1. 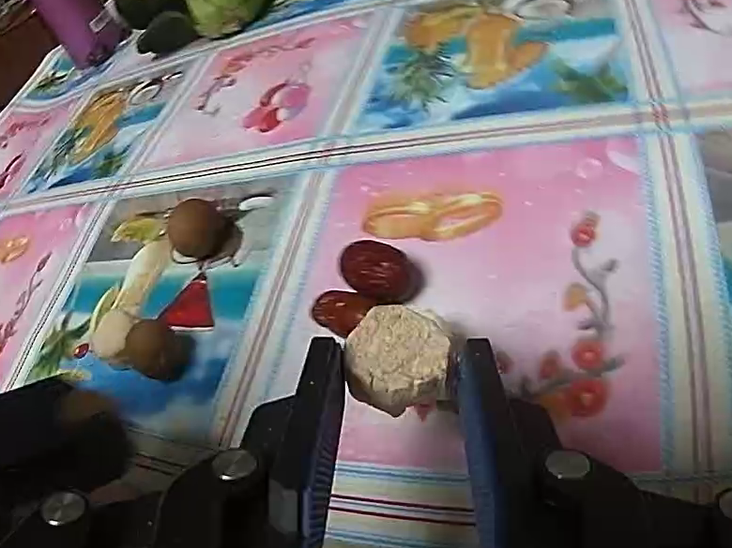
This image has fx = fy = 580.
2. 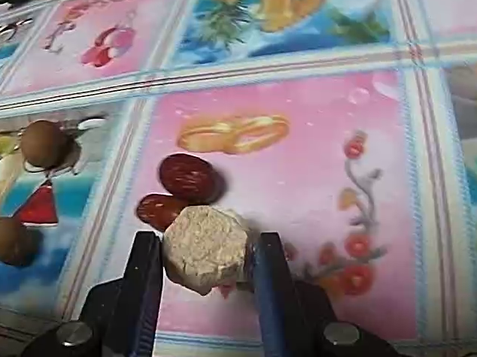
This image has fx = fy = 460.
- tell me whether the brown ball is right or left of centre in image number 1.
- left
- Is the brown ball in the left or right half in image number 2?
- left
